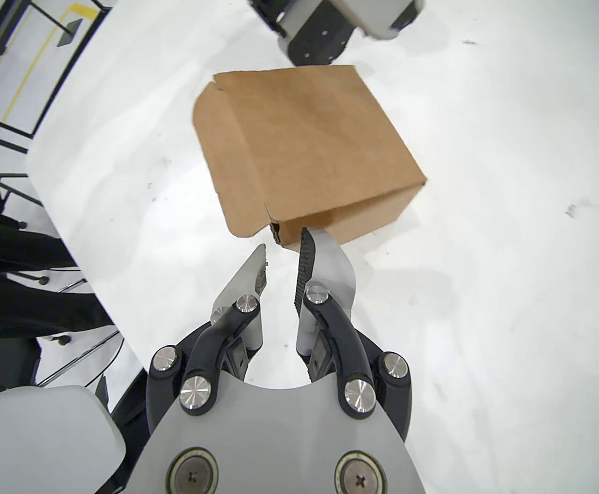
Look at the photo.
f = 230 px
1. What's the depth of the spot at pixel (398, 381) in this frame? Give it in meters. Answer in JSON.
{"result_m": 0.065}
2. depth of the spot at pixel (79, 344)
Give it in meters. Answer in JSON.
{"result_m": 1.120}
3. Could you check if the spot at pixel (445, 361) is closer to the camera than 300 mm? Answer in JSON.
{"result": true}
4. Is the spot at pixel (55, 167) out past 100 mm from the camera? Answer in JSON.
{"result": true}
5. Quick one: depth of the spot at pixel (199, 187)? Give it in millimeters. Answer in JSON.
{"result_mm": 255}
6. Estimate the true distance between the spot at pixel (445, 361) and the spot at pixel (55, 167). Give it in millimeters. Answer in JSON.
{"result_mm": 581}
